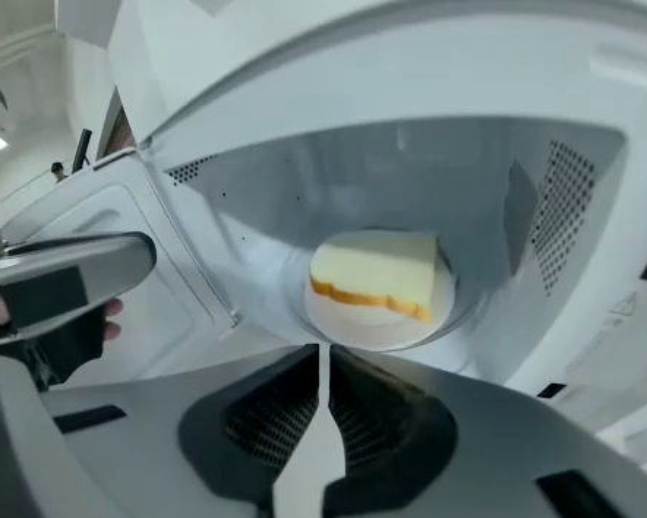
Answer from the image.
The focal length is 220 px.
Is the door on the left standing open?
Yes, it's open.

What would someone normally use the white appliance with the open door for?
It's a microwave, normally used for heating or cooking food.

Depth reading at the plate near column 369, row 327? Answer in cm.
21.5cm

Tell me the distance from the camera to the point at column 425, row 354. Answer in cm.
17.8cm

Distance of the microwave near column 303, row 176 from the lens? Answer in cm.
35.2cm

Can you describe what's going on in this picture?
A white microwave stands open, with a pale yellow, bread-slice-shaped item with an orange-brown edge on a white plate inside. A grey and black gripper is in the foreground, and part of a hand shows at the left beside another grey and black device.

